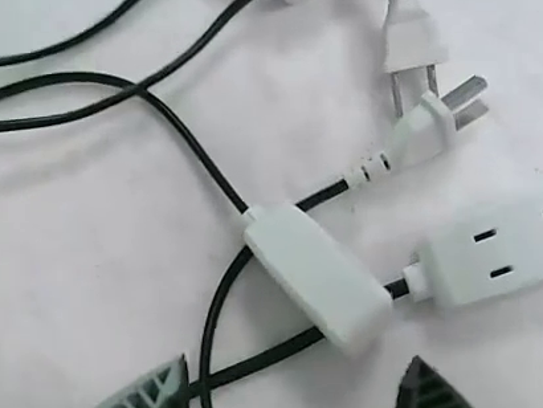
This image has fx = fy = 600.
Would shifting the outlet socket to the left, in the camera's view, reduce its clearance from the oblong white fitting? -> yes
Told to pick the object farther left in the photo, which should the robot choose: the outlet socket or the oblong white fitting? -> the oblong white fitting
